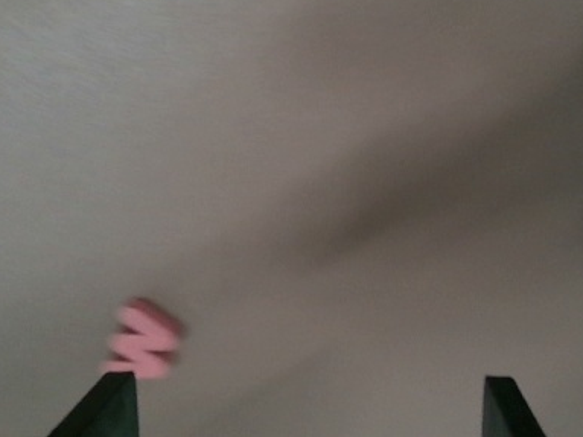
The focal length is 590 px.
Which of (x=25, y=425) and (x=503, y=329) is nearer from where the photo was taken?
(x=503, y=329)

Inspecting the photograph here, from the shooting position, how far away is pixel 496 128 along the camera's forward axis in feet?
0.727

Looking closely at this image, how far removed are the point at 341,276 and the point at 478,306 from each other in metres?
0.061

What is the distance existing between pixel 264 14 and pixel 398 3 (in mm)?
49

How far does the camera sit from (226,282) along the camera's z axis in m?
0.253

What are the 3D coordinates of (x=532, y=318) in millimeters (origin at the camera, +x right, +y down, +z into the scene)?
(104, 44, 250)

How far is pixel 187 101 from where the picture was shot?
0.744 ft

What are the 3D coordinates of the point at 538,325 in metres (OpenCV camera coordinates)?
(0.108, 0.047, 0.251)

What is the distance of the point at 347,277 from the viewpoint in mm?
248

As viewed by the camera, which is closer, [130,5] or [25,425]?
[130,5]

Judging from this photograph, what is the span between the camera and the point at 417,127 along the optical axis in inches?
8.81

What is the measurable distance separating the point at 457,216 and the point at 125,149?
0.441 feet

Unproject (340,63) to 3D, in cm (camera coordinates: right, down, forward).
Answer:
(1.8, -5.8, 21.7)

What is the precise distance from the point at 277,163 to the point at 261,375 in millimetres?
97

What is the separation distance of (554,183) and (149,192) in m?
0.162

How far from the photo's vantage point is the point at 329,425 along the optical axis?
275mm

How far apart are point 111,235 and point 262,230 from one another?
0.201 feet

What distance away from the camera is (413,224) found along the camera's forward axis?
0.781 feet

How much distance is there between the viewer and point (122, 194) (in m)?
0.242

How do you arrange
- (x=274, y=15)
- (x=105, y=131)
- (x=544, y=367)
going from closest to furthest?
(x=274, y=15)
(x=105, y=131)
(x=544, y=367)

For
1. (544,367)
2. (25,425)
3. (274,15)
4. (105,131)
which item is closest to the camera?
(274,15)

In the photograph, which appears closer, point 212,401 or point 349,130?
point 349,130

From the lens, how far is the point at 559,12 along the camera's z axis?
0.670 feet
